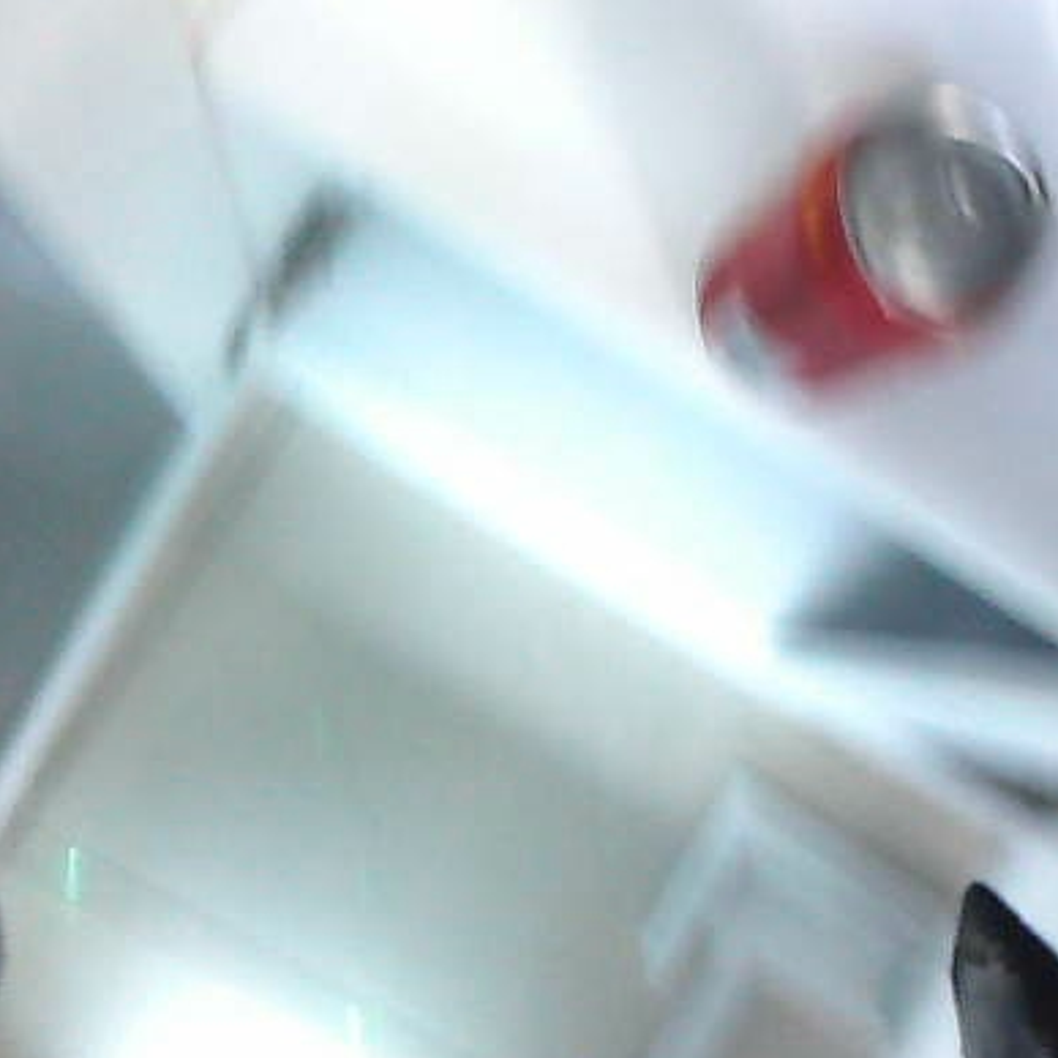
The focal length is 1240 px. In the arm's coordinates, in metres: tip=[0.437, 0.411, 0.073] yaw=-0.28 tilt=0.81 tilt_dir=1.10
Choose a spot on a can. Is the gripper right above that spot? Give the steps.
Can: pixel (876, 244)
Spot straight below the gripper: (352, 747)
Error right in the image: about 0.110 m
Error up in the image: about 0.131 m
Image right, in the arm's axes = (cos(yaw), sin(yaw)) = (cos(-0.28), sin(-0.28)) = (0.961, -0.276)
Image up, in the arm's axes = (-sin(yaw), cos(yaw)) = (0.276, 0.961)
Move = error right * image right + error up * image up = 0.110 * (0.961, -0.276) + 0.131 * (0.276, 0.961) = (0.142, 0.096) m
New position = tip + move = (0.437, 0.411) + (0.142, 0.096) = (0.579, 0.507) m
Length of the move = sqrt(0.142^2 + 0.096^2) = 0.171 m
Lined up (within 0.02 m)? 0.171 >= 0.02, so no
